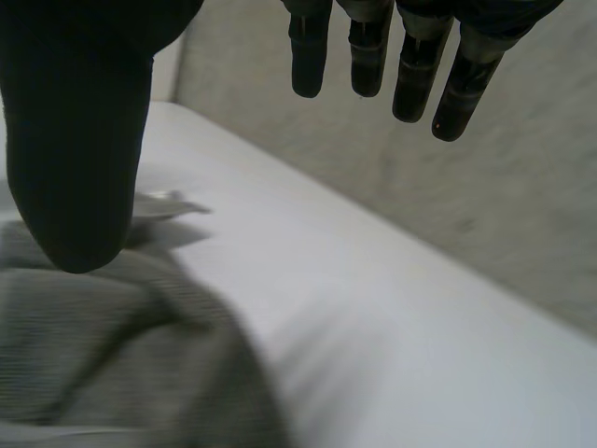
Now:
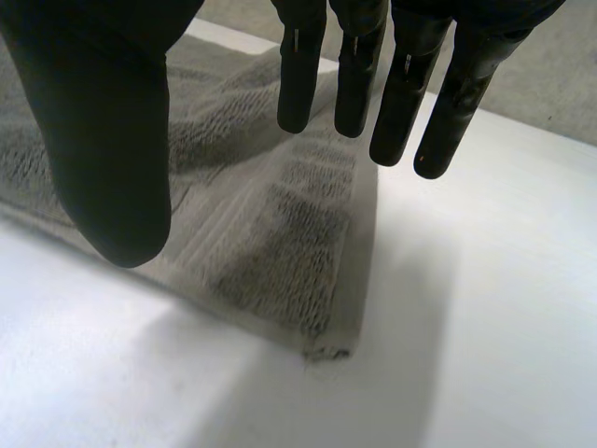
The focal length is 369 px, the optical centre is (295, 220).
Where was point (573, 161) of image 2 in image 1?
[575, 368]
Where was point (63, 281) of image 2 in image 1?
out of view
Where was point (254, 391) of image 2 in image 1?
out of view
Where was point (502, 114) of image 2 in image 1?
[514, 293]
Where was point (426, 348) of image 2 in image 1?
out of view
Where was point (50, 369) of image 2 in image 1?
out of view
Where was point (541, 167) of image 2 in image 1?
[549, 384]
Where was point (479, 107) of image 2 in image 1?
[495, 283]
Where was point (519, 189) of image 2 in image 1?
[533, 420]
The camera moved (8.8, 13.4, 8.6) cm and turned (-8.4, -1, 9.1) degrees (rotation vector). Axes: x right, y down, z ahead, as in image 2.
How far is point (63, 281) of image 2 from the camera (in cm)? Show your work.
Same point in image 1: out of view, so can't triangulate
Depth ≈ 14.2 cm
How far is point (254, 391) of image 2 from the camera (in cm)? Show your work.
Same point in image 1: out of view, so can't triangulate
Depth ≈ 12.3 cm
